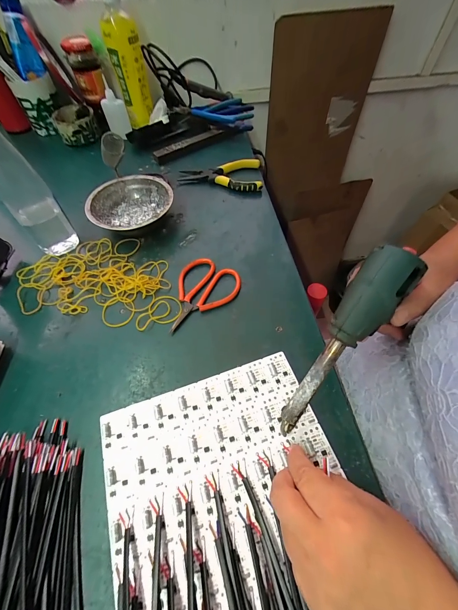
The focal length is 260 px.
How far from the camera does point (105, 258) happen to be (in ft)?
1.260

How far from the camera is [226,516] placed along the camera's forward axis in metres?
0.221

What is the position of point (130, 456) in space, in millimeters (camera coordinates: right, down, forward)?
(-92, 142, 246)

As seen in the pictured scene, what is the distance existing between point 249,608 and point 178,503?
3.33 inches

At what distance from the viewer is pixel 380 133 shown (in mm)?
667

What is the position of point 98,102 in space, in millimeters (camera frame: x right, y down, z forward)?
(-271, -420, 541)

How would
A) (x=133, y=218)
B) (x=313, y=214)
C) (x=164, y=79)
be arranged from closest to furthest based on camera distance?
(x=133, y=218)
(x=164, y=79)
(x=313, y=214)

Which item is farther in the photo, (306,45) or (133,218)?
(306,45)

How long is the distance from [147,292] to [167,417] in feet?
0.539

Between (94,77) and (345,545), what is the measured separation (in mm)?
767

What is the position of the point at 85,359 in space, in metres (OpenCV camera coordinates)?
(-0.165, 0.063, 0.300)

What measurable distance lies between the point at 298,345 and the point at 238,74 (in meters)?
0.645

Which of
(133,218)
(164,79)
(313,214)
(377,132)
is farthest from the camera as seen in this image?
(313,214)

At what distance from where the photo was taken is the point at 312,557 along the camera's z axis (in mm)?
164

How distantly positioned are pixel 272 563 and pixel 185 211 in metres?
0.442

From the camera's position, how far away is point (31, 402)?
276 mm

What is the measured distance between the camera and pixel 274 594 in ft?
0.637

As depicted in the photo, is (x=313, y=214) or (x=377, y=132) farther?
(x=313, y=214)

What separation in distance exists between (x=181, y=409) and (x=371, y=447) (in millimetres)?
191

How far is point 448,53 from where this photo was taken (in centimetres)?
55.7

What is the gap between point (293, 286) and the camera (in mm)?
350

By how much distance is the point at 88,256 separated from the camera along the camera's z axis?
383mm

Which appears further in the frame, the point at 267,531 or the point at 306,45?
the point at 306,45
